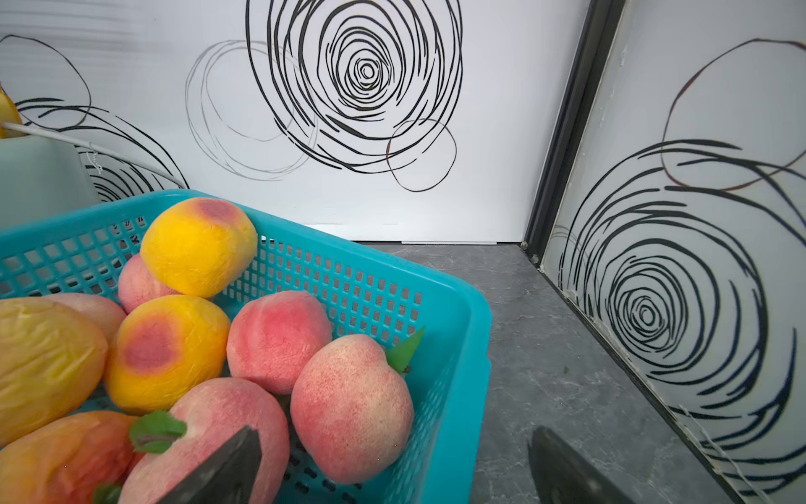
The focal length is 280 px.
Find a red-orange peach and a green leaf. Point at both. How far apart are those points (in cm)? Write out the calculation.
Red-orange peach: pixel (225, 405), depth ≈ 15.6 cm
Green leaf: pixel (155, 429), depth ≈ 15.3 cm
Gap across the image ≈ 3.8 cm
Depth gap = 15.6 − 15.3 = 0.3 cm
Straight-line distance = √(gap across the image² + depth gap²) = √(3.8² + 0.3²) = 3.8 cm
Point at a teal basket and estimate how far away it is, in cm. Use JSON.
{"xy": [382, 296], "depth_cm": 23.3}
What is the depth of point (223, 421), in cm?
15.0
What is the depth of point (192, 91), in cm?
43.4
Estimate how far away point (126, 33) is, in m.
0.40
